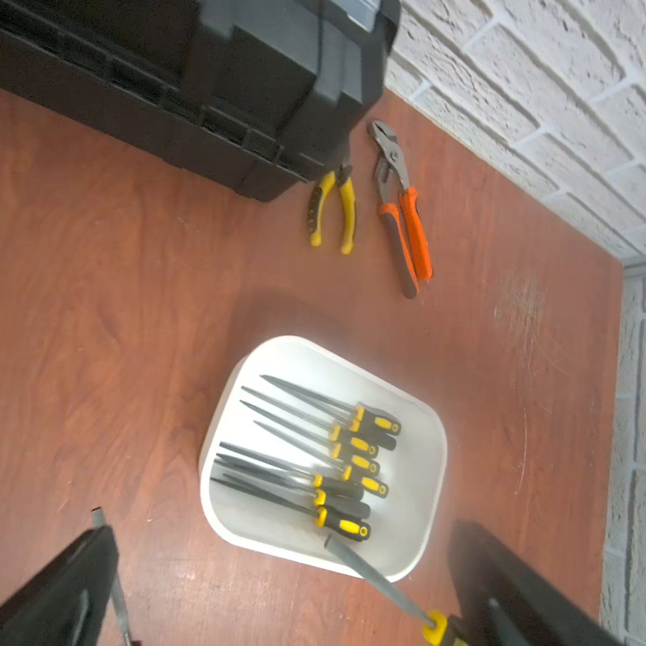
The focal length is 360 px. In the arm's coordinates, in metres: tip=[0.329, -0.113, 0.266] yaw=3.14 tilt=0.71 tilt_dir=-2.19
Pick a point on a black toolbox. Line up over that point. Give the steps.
Black toolbox: pixel (237, 86)
Where the gripper would land: (158, 418)
Offset right in the image ~ 0.026 m
Offset up in the image ~ 0.211 m
Image right, in the arm's axes = (cos(yaw), sin(yaw)) = (cos(3.14), sin(3.14)) = (-1.000, 0.002)
Image up, in the arm's axes = (-sin(yaw), cos(yaw)) = (-0.002, -1.000)
Move = offset right * image right + offset up * image up = 0.026 * (-1.000, 0.002) + 0.211 * (-0.002, -1.000) = (-0.026, -0.211) m
Target = tip + move = (0.329, -0.113) + (-0.026, -0.211) = (0.303, -0.324) m
Length of the move = sqrt((-0.026)**2 + (-0.211)**2) = 0.213 m
Lined up before moving (within 0.02 m)? 0.213 >= 0.02, so no
